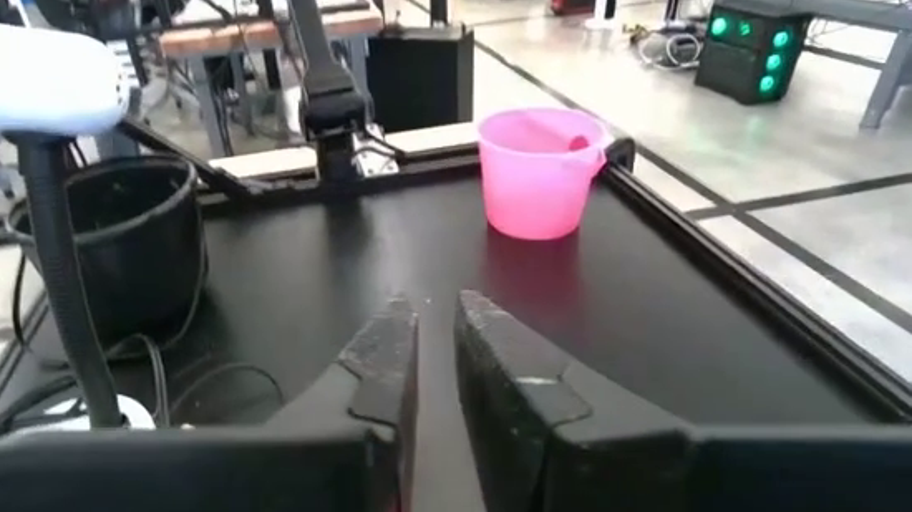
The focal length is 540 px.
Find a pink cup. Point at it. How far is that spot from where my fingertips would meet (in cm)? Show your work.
Where the fingertips would meet: at (432, 323), depth ≈ 10.9 cm
Pink cup: at (541, 207), depth ≈ 59.9 cm
Ahead = object depth - fingertip depth = 59.9 - 10.9 = 49.0 cm
Right of the fingertips ≈ 16.9 cm
Down from the fingertips ≈ -4.5 cm
Straight-line distance = √(ahead² + right² + down²) = √(49.0² + 16.9² + (-4.5)²) = 52.0 cm
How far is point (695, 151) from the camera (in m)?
2.643
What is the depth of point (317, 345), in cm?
51.0
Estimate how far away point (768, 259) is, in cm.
188.2
